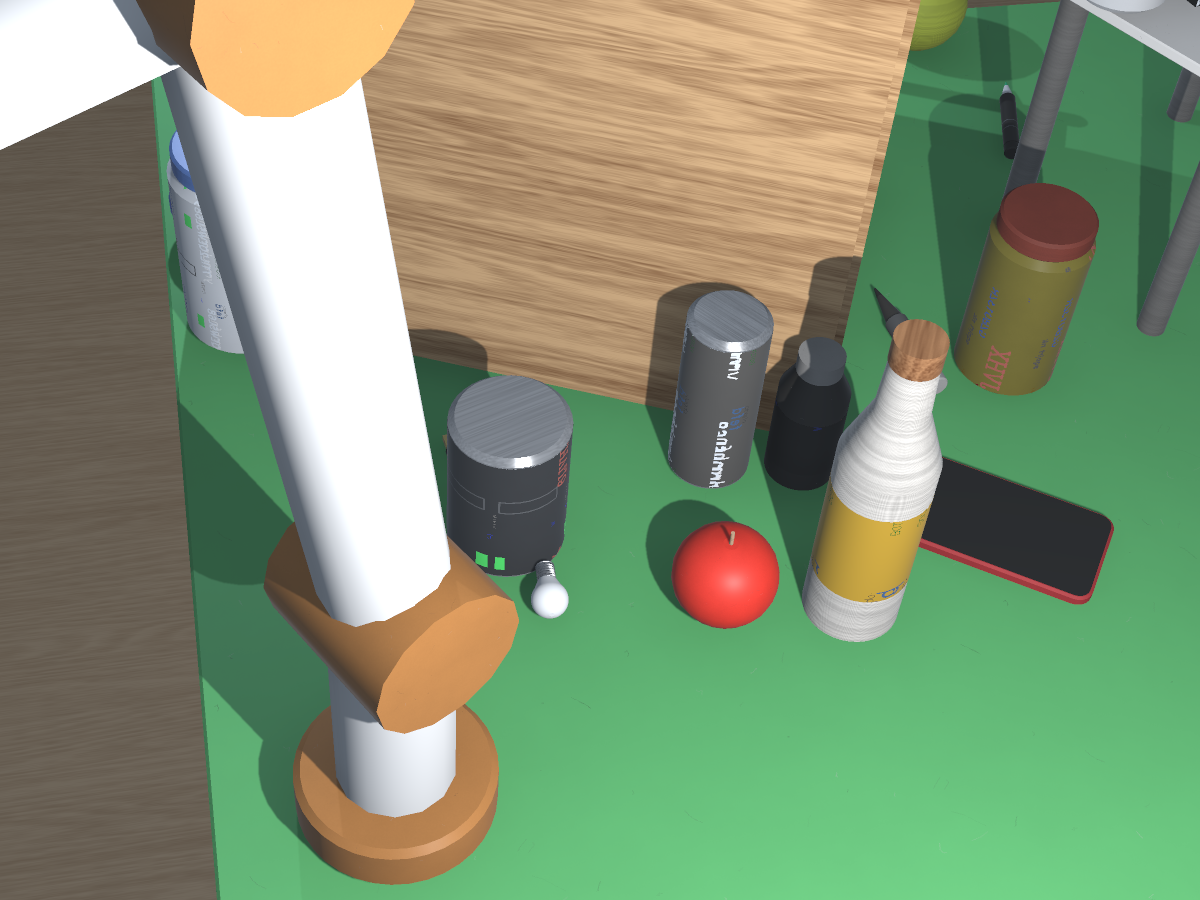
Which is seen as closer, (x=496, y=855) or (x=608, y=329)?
(x=496, y=855)

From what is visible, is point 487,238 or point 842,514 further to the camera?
point 487,238

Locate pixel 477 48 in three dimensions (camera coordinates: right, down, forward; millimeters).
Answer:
(-70, -231, 1078)

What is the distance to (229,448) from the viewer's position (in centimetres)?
121.3

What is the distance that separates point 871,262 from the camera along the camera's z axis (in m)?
1.371

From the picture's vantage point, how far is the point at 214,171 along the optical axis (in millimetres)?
639

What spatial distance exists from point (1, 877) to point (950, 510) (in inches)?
48.84

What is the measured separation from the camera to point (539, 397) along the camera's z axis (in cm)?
111.0

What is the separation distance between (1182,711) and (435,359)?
1.748ft

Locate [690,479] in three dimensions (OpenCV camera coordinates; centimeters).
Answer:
(5.8, 1.9, 120.9)

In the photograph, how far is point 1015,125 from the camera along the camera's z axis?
1.471 meters

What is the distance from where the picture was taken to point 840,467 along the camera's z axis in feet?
3.456

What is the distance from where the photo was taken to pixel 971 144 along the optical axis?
1.470m

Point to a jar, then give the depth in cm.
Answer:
(1026,288), 121.0 cm

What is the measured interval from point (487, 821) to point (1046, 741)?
0.335m

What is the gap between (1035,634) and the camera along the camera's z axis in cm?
115.5

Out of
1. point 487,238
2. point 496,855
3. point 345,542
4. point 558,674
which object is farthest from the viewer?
point 487,238

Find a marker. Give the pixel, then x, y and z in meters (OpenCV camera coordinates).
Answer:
[1009, 122], at (0.322, -0.257, 1.472)

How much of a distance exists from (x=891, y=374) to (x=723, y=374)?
0.154 m
